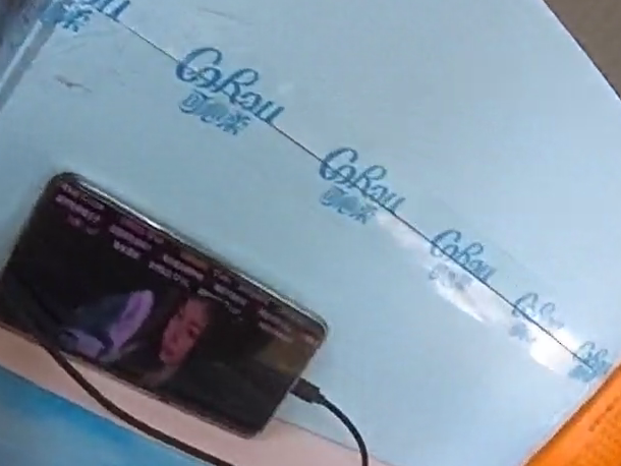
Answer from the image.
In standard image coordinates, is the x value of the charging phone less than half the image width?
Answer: yes
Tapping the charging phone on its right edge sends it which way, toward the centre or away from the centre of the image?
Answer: away from the centre
